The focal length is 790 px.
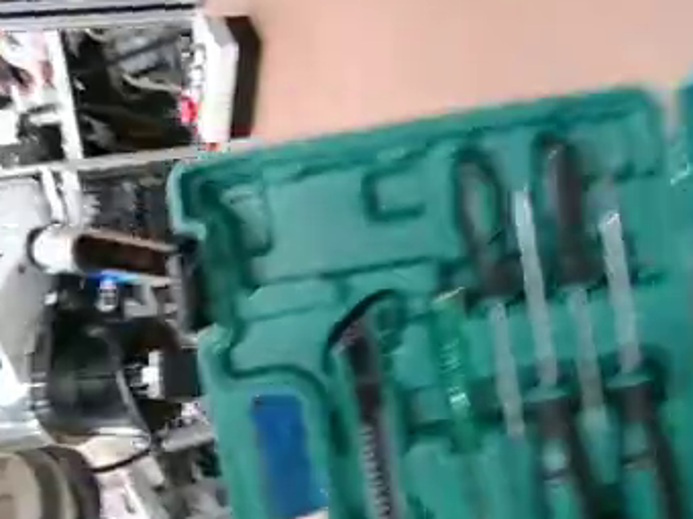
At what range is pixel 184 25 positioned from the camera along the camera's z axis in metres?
1.253

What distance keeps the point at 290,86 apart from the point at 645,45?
0.586m

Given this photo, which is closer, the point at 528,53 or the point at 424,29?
the point at 528,53

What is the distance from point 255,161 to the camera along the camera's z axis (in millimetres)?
330

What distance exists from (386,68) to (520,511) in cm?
49.6

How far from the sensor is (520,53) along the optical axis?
54.2 cm

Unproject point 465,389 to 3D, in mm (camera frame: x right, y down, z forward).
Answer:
(51, 55, 330)

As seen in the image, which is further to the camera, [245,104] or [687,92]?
[245,104]

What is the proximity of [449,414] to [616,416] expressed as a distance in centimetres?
7.1

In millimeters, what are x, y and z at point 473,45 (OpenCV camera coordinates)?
(97, -163, 593)

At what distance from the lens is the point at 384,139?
32.6 cm

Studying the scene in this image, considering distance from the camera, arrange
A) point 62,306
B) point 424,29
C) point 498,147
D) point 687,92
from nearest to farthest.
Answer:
1. point 498,147
2. point 687,92
3. point 62,306
4. point 424,29

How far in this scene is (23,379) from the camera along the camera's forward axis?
19.18 inches

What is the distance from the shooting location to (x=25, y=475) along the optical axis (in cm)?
53.8

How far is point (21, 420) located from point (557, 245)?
351 millimetres

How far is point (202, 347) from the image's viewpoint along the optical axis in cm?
33.4

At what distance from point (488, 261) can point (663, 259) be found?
0.075 metres

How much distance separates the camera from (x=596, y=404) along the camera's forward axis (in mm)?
325

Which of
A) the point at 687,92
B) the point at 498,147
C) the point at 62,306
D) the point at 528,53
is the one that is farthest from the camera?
the point at 528,53

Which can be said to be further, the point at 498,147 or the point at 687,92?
the point at 687,92

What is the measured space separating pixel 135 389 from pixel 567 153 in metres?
0.292

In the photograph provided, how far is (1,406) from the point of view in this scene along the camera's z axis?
1.635ft

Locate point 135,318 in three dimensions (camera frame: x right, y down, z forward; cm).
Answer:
(-12.3, 3.5, 48.1)
